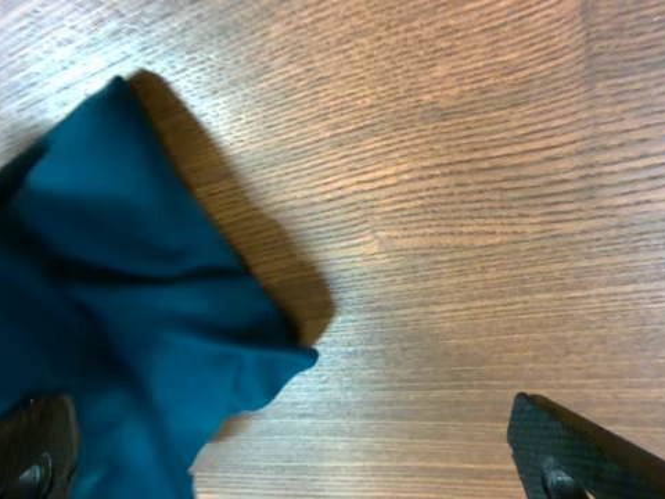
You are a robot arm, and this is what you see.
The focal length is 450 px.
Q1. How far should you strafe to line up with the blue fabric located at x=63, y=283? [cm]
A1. 10.2 centimetres left.

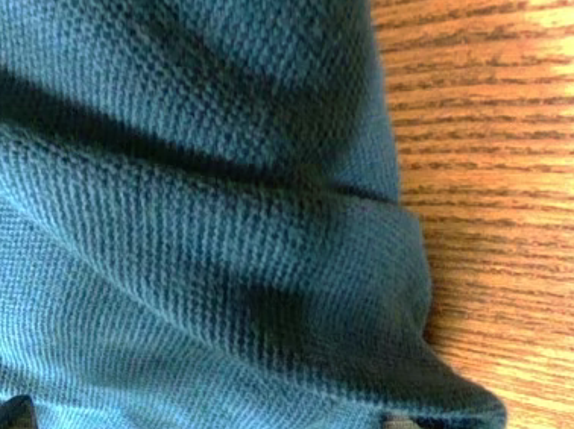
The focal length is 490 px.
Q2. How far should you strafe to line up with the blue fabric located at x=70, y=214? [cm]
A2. 2.2 centimetres left.

